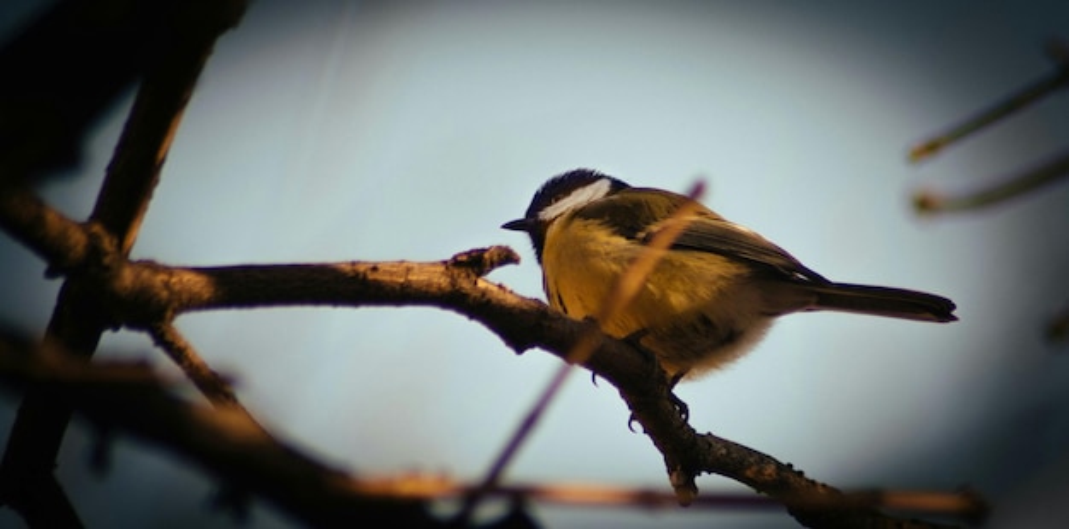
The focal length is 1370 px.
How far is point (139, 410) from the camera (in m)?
0.180
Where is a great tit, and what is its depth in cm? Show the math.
Position in the image: (687, 279)
Opposite edges: (502, 227), (953, 319)
Span in the image = √((953 - 502)² + (319 - 227)²) = 460 px
Physical span ≈ 13.0 cm
Distance = focal length · physical span / span in the image = 1370 · 13.0 / 460 = 38.7 cm
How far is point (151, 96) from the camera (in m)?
0.227
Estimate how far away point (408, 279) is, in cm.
25.9
